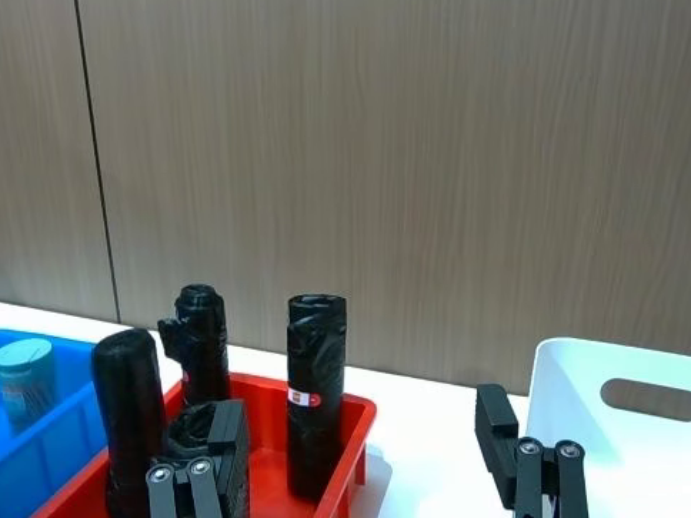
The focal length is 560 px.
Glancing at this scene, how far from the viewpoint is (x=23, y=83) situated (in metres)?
0.670

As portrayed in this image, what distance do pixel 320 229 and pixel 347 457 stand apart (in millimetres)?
271

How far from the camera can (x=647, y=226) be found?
0.508 meters

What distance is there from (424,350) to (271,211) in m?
0.228

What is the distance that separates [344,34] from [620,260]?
1.116 feet

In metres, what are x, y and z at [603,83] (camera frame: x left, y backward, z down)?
(-0.225, -0.480, -0.153)

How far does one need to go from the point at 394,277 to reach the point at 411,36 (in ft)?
0.807

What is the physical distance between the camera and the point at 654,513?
1.481 ft

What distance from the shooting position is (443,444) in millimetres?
532

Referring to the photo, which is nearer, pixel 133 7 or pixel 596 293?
pixel 596 293

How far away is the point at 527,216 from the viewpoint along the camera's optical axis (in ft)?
1.772

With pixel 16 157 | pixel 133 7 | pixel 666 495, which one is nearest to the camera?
pixel 666 495

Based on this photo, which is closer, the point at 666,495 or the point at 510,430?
the point at 510,430

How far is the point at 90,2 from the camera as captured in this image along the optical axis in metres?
0.608

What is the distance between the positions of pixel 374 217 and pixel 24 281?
51.7 centimetres

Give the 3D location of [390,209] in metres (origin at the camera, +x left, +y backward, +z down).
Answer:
(-0.047, -0.582, -0.052)

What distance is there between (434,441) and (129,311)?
0.432 metres

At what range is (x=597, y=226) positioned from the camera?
20.58 inches

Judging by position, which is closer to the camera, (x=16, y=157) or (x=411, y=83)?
(x=411, y=83)

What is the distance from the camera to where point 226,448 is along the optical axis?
148 millimetres

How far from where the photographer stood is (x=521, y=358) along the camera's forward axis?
593mm

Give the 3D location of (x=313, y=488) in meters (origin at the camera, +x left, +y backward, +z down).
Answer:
(0.025, -0.453, 0.182)

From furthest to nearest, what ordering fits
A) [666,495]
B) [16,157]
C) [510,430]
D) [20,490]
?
[16,157] > [666,495] > [20,490] > [510,430]
